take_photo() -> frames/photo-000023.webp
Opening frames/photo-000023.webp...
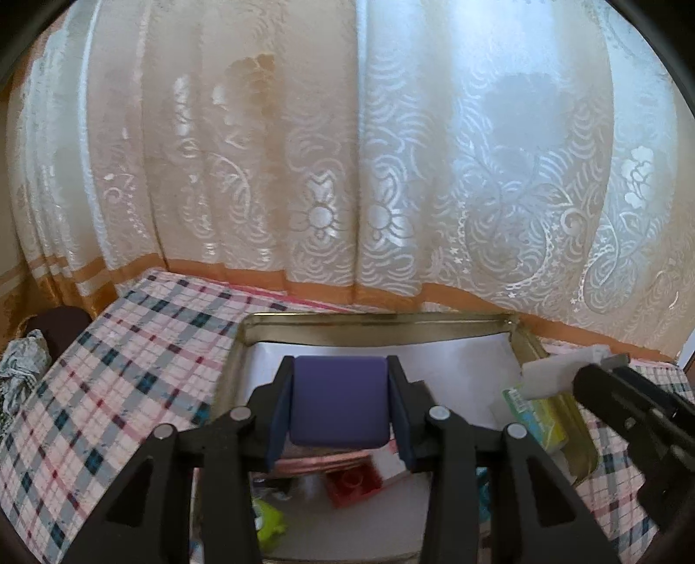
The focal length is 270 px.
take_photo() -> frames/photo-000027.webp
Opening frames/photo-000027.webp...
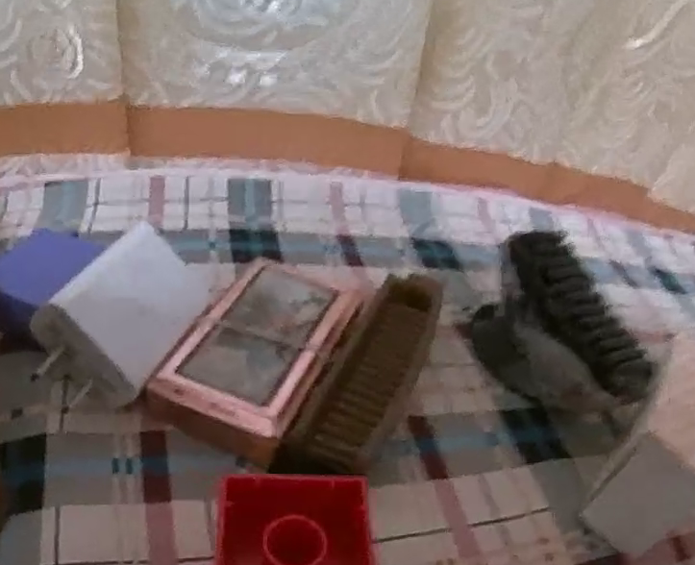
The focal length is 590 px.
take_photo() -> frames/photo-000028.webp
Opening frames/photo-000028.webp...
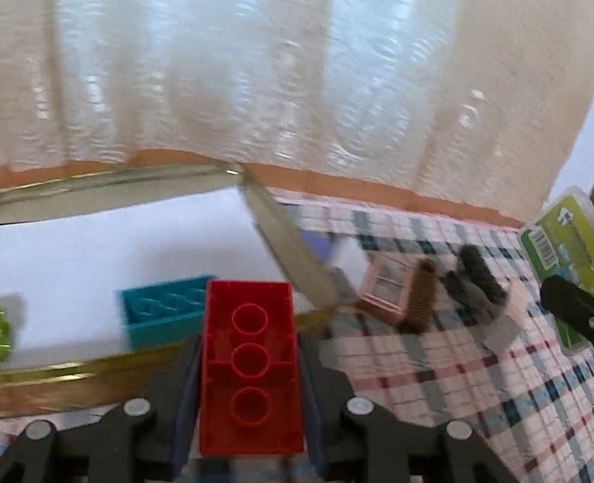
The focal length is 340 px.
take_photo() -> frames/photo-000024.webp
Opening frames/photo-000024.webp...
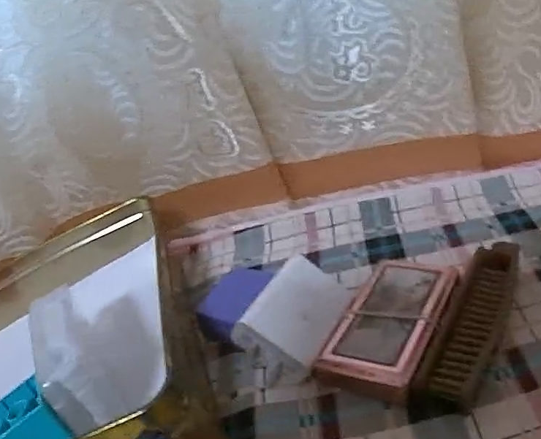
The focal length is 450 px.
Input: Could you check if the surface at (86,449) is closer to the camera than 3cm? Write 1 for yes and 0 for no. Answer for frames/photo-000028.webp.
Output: 0
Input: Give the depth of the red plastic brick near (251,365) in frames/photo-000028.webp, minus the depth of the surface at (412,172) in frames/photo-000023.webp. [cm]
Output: -10cm
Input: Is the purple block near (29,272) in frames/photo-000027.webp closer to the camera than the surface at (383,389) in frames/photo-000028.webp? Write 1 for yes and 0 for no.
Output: 1
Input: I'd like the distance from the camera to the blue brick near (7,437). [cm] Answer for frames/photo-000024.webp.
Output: about 14cm
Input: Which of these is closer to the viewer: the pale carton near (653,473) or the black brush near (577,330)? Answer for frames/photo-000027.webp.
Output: the pale carton
